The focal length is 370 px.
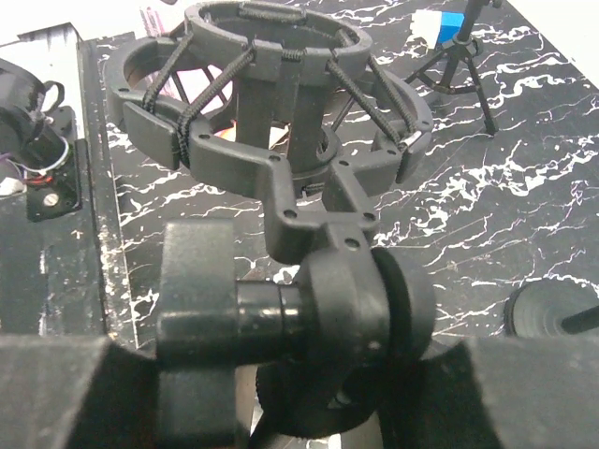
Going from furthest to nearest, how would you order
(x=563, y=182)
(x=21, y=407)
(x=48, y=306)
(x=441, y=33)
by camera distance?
1. (x=441, y=33)
2. (x=563, y=182)
3. (x=48, y=306)
4. (x=21, y=407)

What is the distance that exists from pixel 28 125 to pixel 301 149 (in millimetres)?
446

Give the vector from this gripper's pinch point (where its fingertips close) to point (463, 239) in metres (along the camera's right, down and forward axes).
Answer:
(0.197, -0.006, 0.288)

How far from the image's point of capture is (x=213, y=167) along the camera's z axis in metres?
0.113

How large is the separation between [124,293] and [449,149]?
457 millimetres

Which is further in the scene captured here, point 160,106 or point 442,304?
point 442,304

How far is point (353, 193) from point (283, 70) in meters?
0.049

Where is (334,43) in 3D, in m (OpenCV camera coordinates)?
(0.014, -0.077, 0.151)

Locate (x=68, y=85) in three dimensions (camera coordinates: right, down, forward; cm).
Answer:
(-38.3, -23.7, 60.1)

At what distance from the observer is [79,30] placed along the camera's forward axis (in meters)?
0.672

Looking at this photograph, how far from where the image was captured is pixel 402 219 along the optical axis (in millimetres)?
454

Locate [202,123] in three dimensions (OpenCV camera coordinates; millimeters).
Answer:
(-31, -33, 116)

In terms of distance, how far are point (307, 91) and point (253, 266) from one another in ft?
1.085

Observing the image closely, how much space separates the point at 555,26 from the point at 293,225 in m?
0.700

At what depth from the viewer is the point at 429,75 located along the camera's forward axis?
0.560 m

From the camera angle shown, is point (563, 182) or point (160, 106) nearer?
point (160, 106)

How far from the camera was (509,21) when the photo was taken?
0.607 m

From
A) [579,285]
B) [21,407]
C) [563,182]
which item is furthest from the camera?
[563,182]

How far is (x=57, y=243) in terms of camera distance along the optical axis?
46.7 centimetres

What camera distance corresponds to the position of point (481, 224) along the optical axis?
444 millimetres

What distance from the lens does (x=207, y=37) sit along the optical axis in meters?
0.122

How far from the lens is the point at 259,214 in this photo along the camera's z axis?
1.533 feet

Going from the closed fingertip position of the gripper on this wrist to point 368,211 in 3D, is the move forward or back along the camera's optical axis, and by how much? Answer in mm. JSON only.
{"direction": "back", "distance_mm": 52}

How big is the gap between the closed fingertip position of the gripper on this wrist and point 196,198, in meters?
0.366

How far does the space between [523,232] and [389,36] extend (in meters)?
0.384

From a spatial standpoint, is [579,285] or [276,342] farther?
[579,285]

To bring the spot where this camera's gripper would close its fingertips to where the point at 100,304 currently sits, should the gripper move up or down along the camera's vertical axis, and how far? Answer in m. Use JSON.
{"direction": "down", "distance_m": 0.070}
